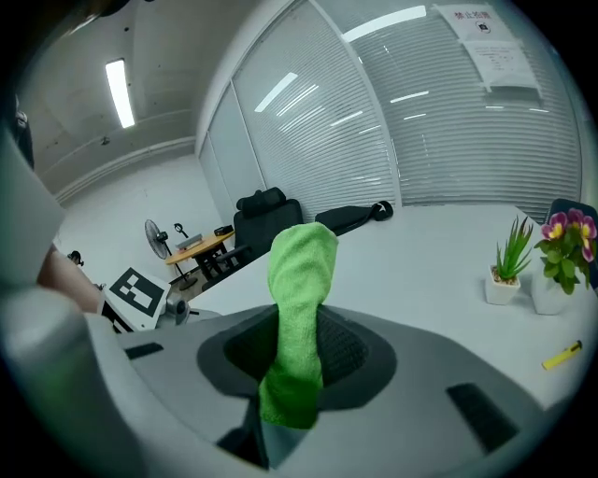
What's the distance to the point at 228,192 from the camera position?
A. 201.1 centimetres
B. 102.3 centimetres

A.

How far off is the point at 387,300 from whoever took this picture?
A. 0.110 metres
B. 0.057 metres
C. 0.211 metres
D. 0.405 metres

C.

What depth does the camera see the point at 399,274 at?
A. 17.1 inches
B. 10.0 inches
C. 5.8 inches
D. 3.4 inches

B.

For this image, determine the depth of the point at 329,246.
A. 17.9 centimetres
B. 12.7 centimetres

B.

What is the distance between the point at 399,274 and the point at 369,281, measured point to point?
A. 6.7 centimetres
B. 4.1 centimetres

A.

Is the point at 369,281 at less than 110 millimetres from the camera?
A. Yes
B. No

B.

